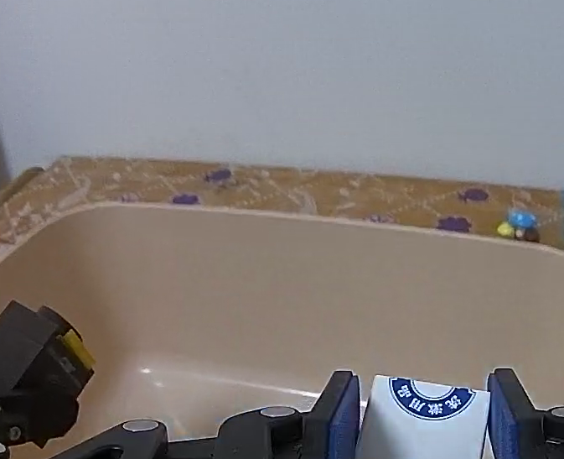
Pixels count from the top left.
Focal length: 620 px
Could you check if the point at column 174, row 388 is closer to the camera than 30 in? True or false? true
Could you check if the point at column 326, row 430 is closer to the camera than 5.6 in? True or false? true
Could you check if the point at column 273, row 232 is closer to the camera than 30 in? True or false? true
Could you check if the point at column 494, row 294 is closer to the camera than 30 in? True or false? true
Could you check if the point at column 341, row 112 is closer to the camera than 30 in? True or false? true
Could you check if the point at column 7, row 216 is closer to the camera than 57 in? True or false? true
